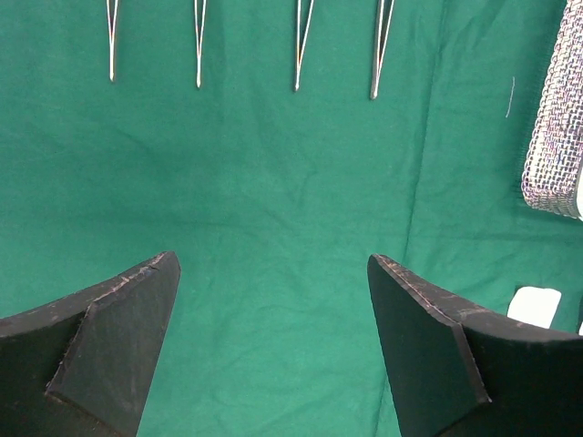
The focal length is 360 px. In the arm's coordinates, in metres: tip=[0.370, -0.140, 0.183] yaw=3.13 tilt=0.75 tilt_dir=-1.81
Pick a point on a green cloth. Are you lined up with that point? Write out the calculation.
Green cloth: pixel (274, 187)
Spot straight below the gripper: (240, 212)
Offset right in the picture ≈ 0.030 m
Offset up in the picture ≈ 0.021 m
Picture right, in the arm's axes = (cos(yaw), sin(yaw)) = (cos(3.13), sin(3.13)) = (-1.000, 0.012)
Picture up, in the arm's axes = (-sin(yaw), cos(yaw)) = (-0.012, -1.000)
Move = offset right · picture right + offset up · picture up = 0.030 · (-1.000, 0.012) + 0.021 · (-0.012, -1.000) = (-0.030, -0.021) m
Goal = tip + move = (0.370, -0.140) + (-0.030, -0.021) = (0.340, -0.161) m
Length of the move = √((-0.030)² + (-0.021)²) = 0.037 m
Lined up (within 0.02 m)? 0.037 ≥ 0.02, so no
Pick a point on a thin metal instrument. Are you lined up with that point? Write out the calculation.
Thin metal instrument: pixel (381, 35)
Spot straight below the gripper: (240, 212)
Offset right in the picture ≈ 0.120 m
Offset up in the picture ≈ 0.148 m
Picture right, in the arm's axes = (cos(yaw), sin(yaw)) = (cos(3.13), sin(3.13)) = (-1.000, 0.012)
Picture up, in the arm's axes = (-sin(yaw), cos(yaw)) = (-0.012, -1.000)
Move = offset right · picture right + offset up · picture up = 0.120 · (-1.000, 0.012) + 0.148 · (-0.012, -1.000) = (-0.122, -0.147) m
Goal = tip + move = (0.370, -0.140) + (-0.122, -0.147) = (0.248, -0.287) m
Length of the move = √((-0.122)² + (-0.147)²) = 0.191 m
Lined up (within 0.02 m)? 0.191 ≥ 0.02, so no
